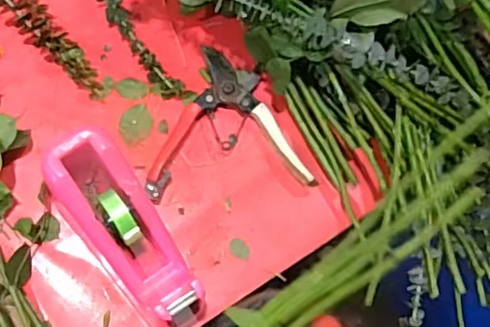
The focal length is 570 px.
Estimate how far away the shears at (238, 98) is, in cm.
61.5
